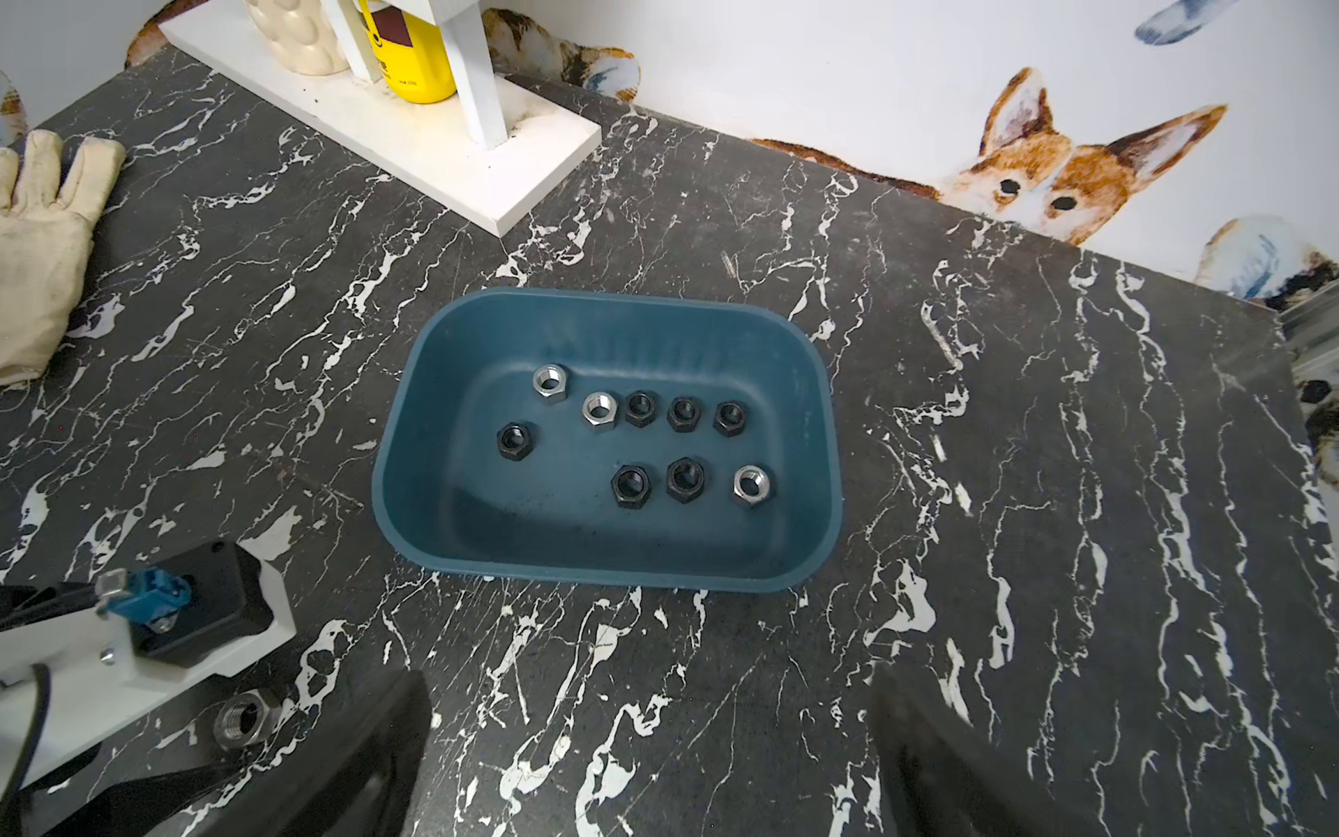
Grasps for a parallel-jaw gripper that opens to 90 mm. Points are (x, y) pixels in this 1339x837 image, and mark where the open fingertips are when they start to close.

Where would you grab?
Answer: [[509, 490], [522, 406]]

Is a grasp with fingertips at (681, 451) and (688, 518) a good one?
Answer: Yes

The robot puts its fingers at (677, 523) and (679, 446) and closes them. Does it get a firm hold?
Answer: Yes

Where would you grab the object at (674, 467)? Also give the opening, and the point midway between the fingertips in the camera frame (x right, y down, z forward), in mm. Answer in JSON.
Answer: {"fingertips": [[665, 435], [709, 536]], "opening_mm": 71, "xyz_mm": [24, 37, 311]}

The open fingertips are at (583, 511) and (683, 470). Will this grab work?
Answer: No

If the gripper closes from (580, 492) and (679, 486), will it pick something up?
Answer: No

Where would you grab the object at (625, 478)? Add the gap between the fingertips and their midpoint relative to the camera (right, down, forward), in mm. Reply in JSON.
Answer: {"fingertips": [[619, 541], [640, 443]], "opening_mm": 64, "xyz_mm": [-13, 40, 308]}

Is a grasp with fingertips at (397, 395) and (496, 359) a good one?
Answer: No

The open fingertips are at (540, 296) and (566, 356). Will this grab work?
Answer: Yes

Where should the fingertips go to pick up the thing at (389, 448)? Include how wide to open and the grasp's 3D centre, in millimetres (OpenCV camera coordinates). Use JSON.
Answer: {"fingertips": [[587, 621], [598, 545]], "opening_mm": 37, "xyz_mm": [-30, 79, 251]}

